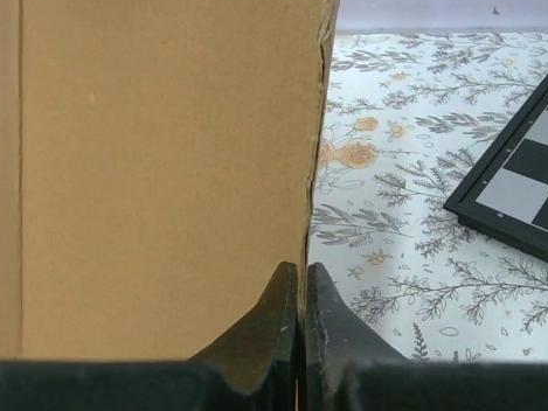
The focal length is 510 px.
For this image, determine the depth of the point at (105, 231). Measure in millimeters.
215 millimeters
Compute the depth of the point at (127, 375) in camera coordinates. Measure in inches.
1.3 inches
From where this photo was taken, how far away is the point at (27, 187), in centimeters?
22.8 centimeters
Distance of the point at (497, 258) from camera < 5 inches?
no
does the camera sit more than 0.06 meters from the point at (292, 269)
yes
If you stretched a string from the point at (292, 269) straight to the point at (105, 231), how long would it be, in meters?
0.108 meters
